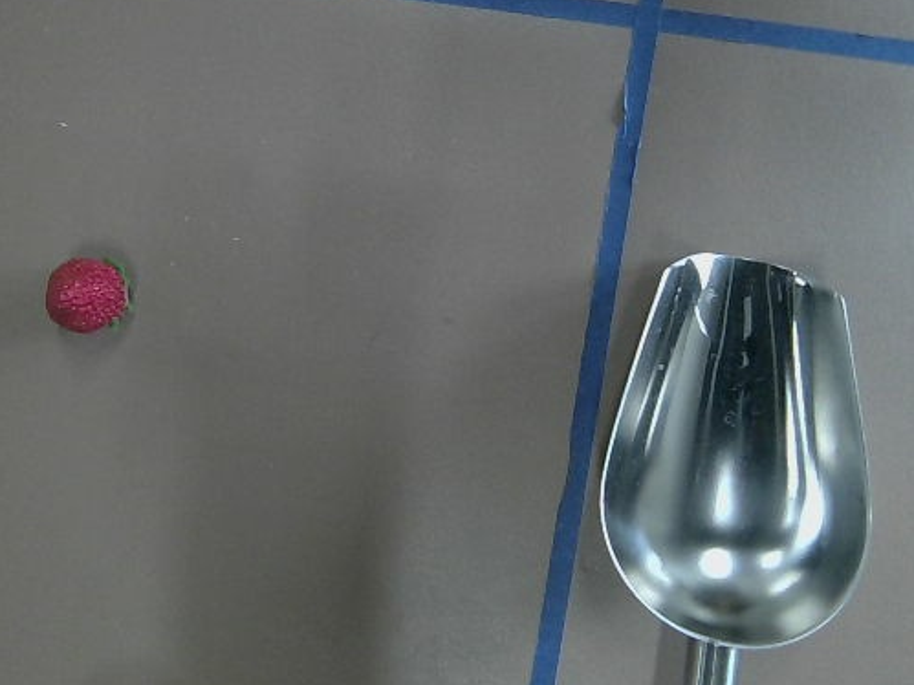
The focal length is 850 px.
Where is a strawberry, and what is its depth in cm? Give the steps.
Location: (88, 299)
Edge pixels: (87, 259), (87, 332)
Size in the image = 332 - 259 = 73 px
Actual size: about 3.0 cm
Distance = focal length * actual size / size in the image = 850 * 3.0 / 73 = 34.9 cm
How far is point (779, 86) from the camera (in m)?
0.348
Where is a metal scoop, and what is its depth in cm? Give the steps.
Location: (737, 475)
Edge pixels: (735, 259), (735, 674)
Size in the image = 674 - 259 = 415 px
Actual size: about 16.3 cm
Distance = focal length * actual size / size in the image = 850 * 16.3 / 415 = 33.4 cm
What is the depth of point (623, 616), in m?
0.349
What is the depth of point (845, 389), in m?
0.324
